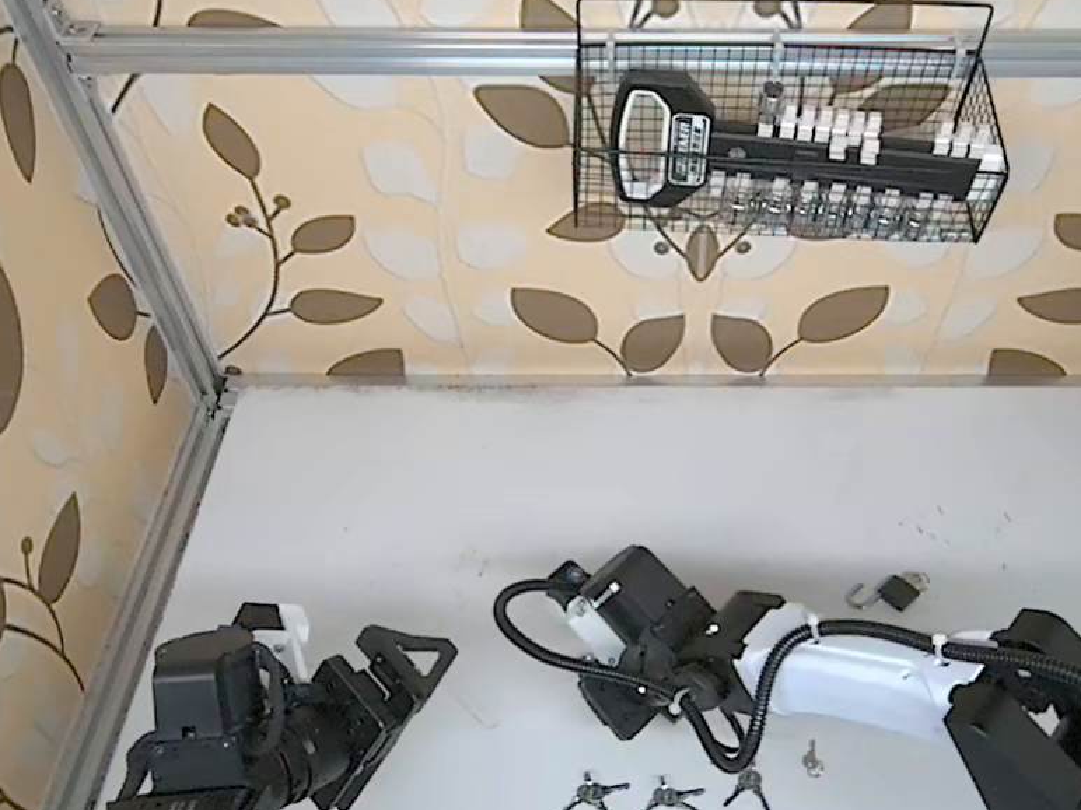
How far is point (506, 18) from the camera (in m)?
0.936
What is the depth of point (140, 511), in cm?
116.5
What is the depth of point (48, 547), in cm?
96.4
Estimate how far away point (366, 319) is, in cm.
120.3
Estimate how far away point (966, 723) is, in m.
0.524
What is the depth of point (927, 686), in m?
0.567
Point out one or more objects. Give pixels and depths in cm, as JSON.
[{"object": "aluminium frame", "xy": [86, 59], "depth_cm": 93.7}, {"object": "black tool set in basket", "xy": [671, 144], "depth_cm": 85.8}]
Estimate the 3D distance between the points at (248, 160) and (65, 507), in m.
0.389
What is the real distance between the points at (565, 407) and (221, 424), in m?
0.401
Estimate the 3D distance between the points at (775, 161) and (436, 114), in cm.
35.4
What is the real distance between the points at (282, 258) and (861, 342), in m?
0.668
